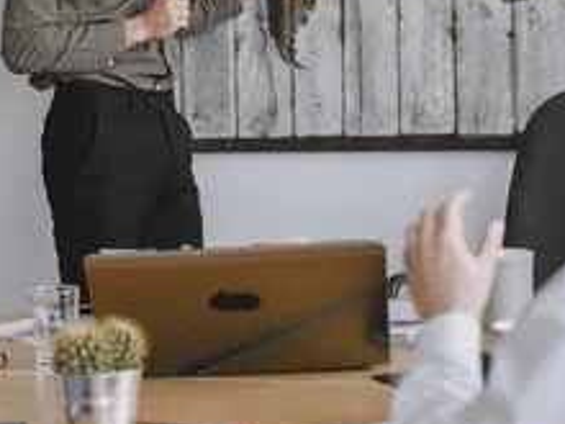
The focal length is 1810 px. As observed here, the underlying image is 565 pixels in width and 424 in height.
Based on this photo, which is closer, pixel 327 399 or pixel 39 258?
pixel 327 399

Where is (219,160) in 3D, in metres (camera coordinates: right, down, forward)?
(-0.14, -0.12, 4.08)

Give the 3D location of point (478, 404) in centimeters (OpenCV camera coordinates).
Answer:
(15, 14, 138)

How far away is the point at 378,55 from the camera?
154 inches

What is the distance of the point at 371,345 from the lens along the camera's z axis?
222cm

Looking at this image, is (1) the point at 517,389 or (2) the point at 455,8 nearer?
(1) the point at 517,389

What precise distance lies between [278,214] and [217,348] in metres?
1.85

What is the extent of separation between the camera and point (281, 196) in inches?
159

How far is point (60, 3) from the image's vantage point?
371 centimetres

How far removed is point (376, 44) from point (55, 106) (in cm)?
71

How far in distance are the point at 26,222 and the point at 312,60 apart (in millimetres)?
846

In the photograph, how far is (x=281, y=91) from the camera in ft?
13.2

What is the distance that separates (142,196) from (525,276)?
4.77ft

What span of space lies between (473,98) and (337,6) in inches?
14.2

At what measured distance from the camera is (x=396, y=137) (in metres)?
3.92

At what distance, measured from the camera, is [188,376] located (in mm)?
2241

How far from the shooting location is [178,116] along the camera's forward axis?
151 inches

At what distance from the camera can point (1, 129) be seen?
4324 mm

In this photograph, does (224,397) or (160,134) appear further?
(160,134)

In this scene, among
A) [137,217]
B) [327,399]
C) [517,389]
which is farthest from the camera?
[137,217]

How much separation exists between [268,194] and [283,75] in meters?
0.27

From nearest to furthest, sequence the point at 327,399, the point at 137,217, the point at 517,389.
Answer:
the point at 517,389, the point at 327,399, the point at 137,217

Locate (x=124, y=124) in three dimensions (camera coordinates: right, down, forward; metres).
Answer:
(-0.33, -0.18, 3.73)
